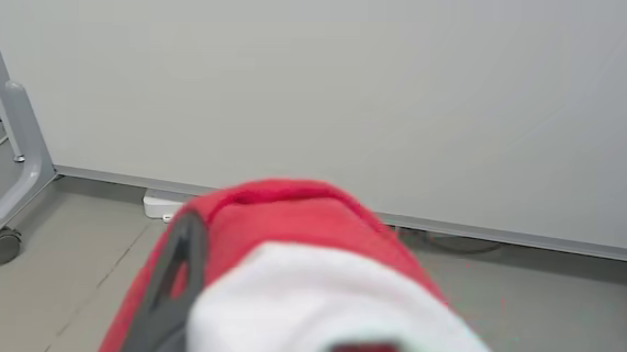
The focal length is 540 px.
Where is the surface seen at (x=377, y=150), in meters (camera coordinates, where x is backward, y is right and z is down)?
(-0.734, 0.079, -0.032)

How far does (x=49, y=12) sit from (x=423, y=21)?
0.503m

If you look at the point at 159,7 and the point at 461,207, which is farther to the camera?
the point at 461,207

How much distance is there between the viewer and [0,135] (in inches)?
44.49

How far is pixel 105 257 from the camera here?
2.695ft

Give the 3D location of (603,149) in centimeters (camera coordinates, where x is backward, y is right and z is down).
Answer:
(-66.7, 32.1, -2.8)

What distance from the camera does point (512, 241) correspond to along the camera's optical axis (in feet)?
2.528

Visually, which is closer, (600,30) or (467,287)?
(600,30)

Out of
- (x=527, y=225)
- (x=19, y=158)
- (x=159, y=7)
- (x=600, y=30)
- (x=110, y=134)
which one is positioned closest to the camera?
(x=600, y=30)

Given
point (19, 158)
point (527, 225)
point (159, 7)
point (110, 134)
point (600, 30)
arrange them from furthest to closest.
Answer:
1. point (19, 158)
2. point (110, 134)
3. point (527, 225)
4. point (159, 7)
5. point (600, 30)

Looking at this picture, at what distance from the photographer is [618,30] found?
0.591 metres

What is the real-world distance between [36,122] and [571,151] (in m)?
0.782

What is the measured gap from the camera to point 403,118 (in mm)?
700

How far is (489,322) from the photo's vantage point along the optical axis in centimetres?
73.8

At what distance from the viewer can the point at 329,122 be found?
72.6cm

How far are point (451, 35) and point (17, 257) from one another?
72.5cm

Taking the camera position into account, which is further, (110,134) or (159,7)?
(110,134)

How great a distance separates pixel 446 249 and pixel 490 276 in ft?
0.242

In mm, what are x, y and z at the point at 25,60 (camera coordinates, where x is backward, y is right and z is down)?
(-781, -446, -182)

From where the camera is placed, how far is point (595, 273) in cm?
81.1

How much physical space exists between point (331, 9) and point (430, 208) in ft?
0.998

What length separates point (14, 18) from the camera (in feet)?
2.427

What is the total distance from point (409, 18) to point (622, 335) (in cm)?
47.8
